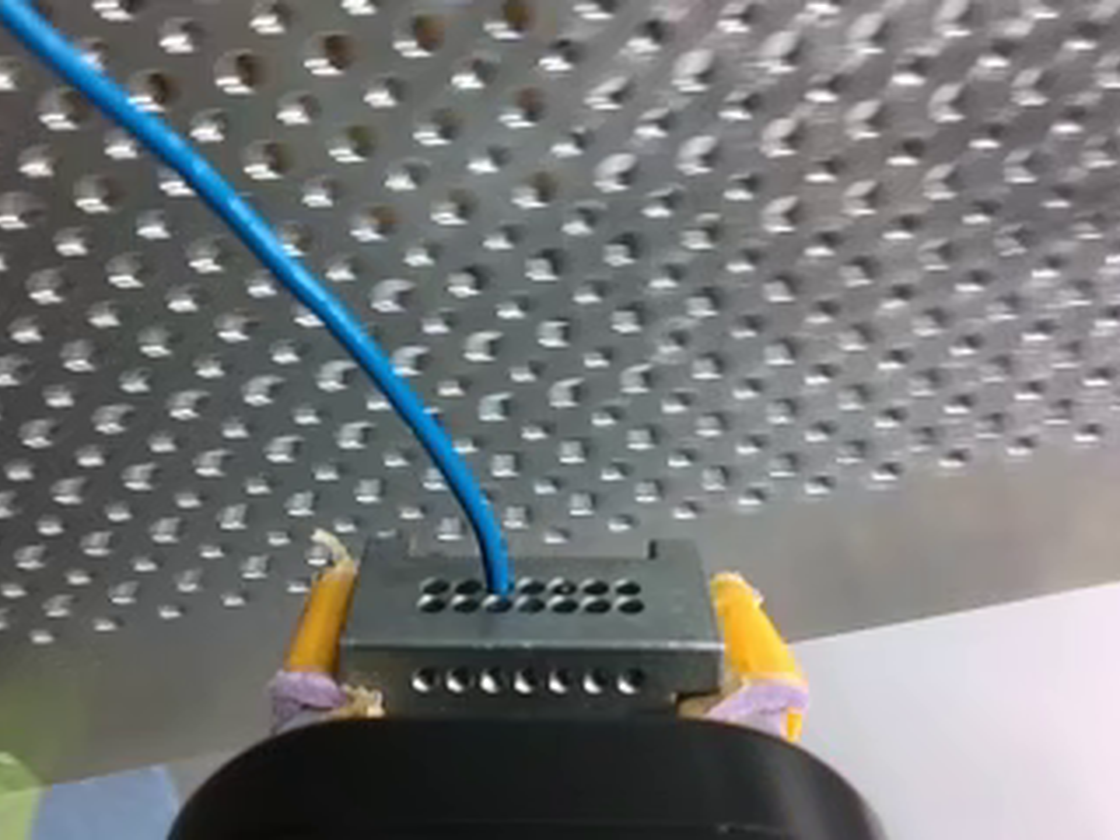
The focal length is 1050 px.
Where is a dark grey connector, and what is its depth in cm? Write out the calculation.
Location: (526, 617)
Opposite edges: (344, 626), (715, 626)
Span in pixels = 715 - 344 = 371 px
Actual span ≈ 4.0 cm
Depth = focal length · actual span / span in pixels = 1050 · 4.0 / 371 = 11.3 cm
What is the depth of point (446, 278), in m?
0.267
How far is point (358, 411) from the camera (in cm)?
28.8
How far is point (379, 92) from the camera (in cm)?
24.0
